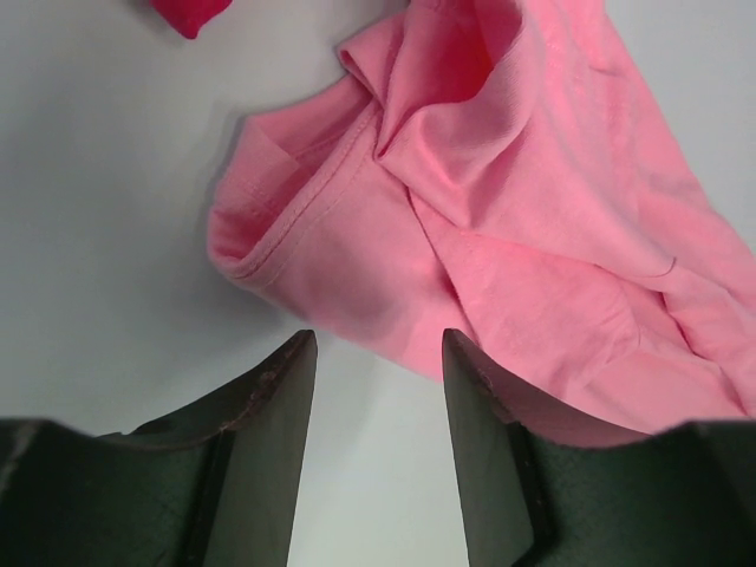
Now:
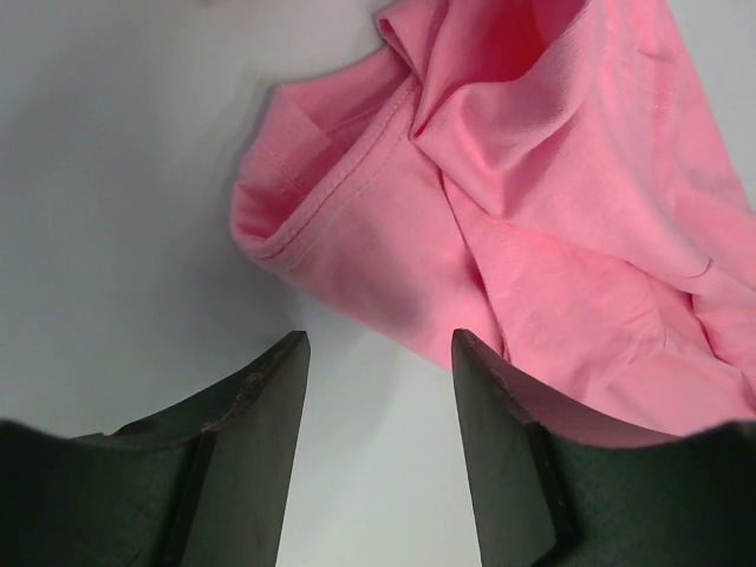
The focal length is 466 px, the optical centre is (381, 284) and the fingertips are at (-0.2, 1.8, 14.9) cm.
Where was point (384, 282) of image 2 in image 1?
[358, 296]
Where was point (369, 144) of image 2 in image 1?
[334, 166]
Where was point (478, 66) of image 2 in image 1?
[435, 89]
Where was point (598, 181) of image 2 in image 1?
[554, 189]
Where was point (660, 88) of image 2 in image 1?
[613, 100]
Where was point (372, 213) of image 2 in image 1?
[342, 230]
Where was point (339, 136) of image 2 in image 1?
[308, 160]
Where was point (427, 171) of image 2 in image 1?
[394, 189]
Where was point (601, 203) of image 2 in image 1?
[561, 210]
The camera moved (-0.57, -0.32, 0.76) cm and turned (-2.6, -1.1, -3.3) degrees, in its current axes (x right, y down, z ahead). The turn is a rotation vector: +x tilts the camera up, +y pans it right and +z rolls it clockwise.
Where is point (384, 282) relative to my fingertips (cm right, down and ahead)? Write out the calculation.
Same point in image 1: (358, 296)
Lens distortion: small
With the camera's turn undone = (358, 296) rotated by (2.6, 1.1, 3.3) degrees = (367, 274)
Parallax in x = 367 - 384 = -17 px
Pixels from centre = 367 - 381 = -14 px
Depth = (focal length · move right - pixels from centre · move ahead) / parallax = (466 · (-0.57) - (-14) · 0.76) / (-17) = (-265.62 - (-10.64)) / (-17) = -254.98 / (-17) = 15.0 cm
Right of the camera = (x - centre x) · depth / focal length = (384 - 381) · 15.0 / 466 = 0.1 cm
Down from the camera = (y - centre y) · depth / focal length = (282 - 284) · 15.0 / 466 = -0.1 cm
Offset = (right, down, depth) - fingertips = (0.1, -0.1, 15.0) - (-0.2, 1.8, 14.9) = (0.3, -1.9, 0.1) cm
If I closed now, would that point be between the fingertips? maybe
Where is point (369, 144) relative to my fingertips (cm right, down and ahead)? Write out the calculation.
Same point in image 1: (334, 166)
Lens distortion: small
With the camera's turn undone = (334, 166) rotated by (2.6, 1.1, 3.3) degrees = (350, 141)
Parallax in x = 350 - 369 = -19 px
Pixels from centre = 350 - 381 = -31 px
Depth = (focal length · move right - pixels from centre · move ahead) / parallax = (466 · (-0.57) - (-31) · 0.76) / (-19) = (-265.62 - (-23.56)) / (-19) = -242.06 / (-19) = 12.7 cm
Right of the camera = (x - centre x) · depth / focal length = (369 - 381) · 12.7 / 466 = -0.3 cm
Down from the camera = (y - centre y) · depth / focal length = (144 - 284) · 12.7 / 466 = -3.8 cm
Offset = (right, down, depth) - fingertips = (-0.3, -3.8, 12.7) - (-0.2, 1.8, 14.9) = (-0.1, -5.6, -2.2) cm
If I closed now, would that point be between the fingertips? no
